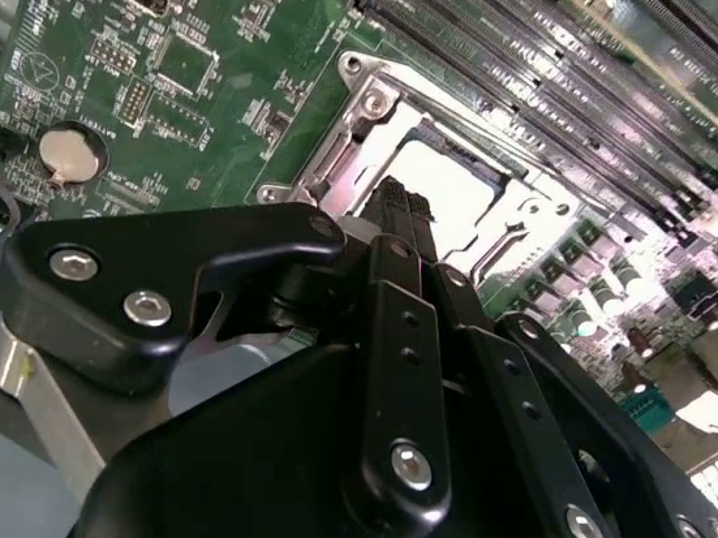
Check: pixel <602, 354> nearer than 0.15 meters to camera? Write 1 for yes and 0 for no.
0

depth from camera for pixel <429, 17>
Around 0.153 meters

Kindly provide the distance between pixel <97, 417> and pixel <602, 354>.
Around 0.222 meters

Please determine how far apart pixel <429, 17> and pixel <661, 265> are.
Around 0.136 meters

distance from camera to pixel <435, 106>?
Around 0.169 meters

